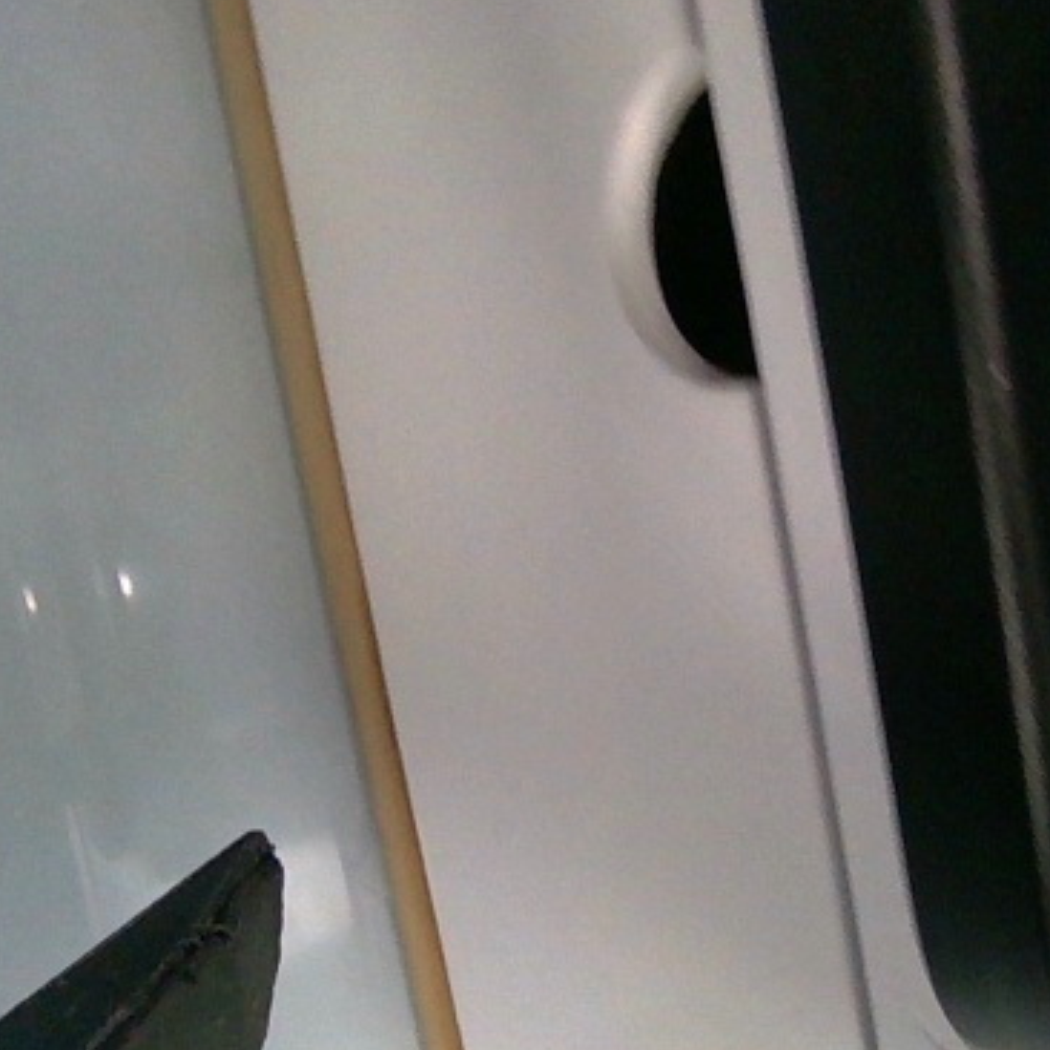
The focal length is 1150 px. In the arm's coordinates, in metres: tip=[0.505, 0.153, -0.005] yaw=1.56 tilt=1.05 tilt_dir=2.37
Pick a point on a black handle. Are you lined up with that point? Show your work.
Black handle: at (1031, 503)
Going straight down, the gripper lands at: (50, 838)
Error right in the picture ~ -0.004 m
Error up in the picture ~ 0.029 m
Picture right, in the arm's axes = (cos(yaw), sin(yaw)) = (cos(1.56), sin(1.56)) = (0.011, 1.000)
Picture up, in the arm's axes = (-sin(yaw), cos(yaw)) = (-1.000, 0.011)
Move = error right * picture right + error up * picture up = -0.004 * (0.011, 1.000) + 0.029 * (-1.000, 0.011) = (-0.029, -0.004) m
Target = tip + move = (0.505, 0.153) + (-0.029, -0.004) = (0.476, 0.149) m
Length of the move = sqrt((-0.029)**2 + (-0.004)**2) = 0.029 m
Lined up (within 0.02 m)? 0.029 >= 0.02, so no
